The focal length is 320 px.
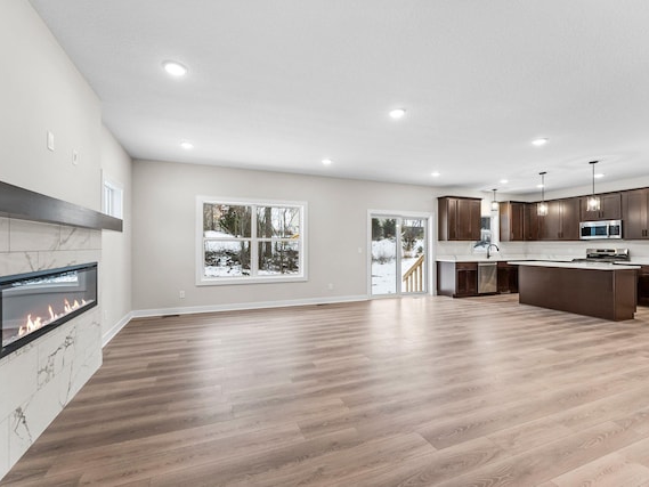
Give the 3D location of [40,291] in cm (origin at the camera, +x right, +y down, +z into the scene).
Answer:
(-186, 31, 205)

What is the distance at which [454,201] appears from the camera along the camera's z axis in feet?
25.3

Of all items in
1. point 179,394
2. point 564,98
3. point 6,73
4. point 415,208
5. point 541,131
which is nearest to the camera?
point 6,73

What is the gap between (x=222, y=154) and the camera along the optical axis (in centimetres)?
498

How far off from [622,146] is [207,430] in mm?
6161

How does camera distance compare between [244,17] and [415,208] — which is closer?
[244,17]

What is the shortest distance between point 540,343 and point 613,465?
2.35 m

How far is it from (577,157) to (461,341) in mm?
3733

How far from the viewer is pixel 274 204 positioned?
20.1 ft

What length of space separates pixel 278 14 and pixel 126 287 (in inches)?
178

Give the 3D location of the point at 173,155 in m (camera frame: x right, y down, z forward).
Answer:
(-2.42, -1.41, 5.04)

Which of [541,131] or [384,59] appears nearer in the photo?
[384,59]

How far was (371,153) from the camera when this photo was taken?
4976 millimetres

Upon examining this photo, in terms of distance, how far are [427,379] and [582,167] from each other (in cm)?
536

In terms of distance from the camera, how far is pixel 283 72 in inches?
104

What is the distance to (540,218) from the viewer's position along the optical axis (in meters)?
8.35

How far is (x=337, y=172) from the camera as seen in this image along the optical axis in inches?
247

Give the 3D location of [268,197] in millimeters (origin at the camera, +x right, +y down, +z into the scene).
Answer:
(-1086, -882, 6087)

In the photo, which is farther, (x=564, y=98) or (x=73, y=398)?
(x=564, y=98)

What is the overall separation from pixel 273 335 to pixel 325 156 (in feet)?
9.52

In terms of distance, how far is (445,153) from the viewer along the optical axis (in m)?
4.98

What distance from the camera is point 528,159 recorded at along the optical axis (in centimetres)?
524

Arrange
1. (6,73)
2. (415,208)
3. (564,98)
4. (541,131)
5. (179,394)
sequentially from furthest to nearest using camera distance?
(415,208) → (541,131) → (564,98) → (179,394) → (6,73)
